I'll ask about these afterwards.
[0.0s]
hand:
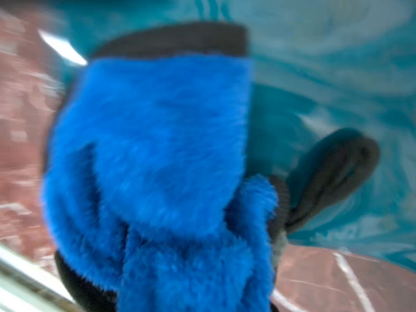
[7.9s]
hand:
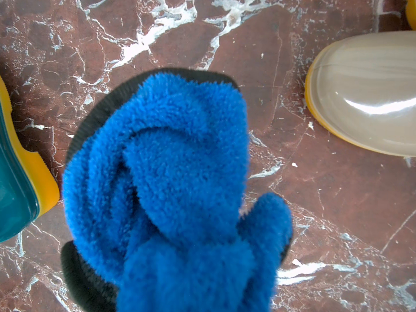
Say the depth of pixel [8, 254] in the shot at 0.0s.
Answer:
0.132 meters.
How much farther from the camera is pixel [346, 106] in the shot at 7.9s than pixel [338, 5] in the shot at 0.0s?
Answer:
0.075 meters.
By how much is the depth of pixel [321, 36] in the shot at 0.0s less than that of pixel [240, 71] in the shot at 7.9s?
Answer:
0.112 meters.
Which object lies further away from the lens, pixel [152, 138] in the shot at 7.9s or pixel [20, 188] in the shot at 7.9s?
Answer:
Pixel [20, 188] in the shot at 7.9s.
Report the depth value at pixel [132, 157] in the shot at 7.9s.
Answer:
0.066 meters.
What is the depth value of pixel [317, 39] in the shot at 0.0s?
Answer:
0.103 meters.
